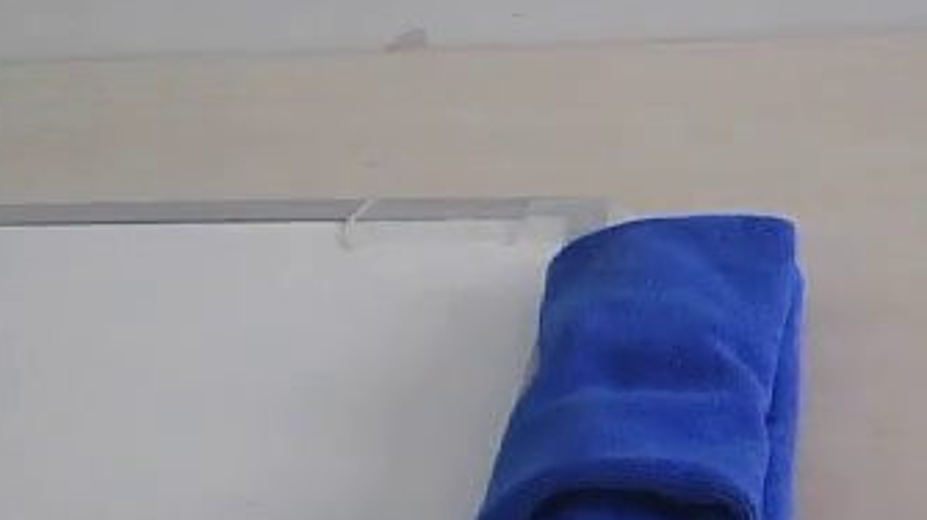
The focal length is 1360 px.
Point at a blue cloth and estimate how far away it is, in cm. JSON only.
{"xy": [640, 482], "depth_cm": 33.4}
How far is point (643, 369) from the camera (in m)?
0.379
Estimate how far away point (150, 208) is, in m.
0.567
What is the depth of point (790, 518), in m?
0.354
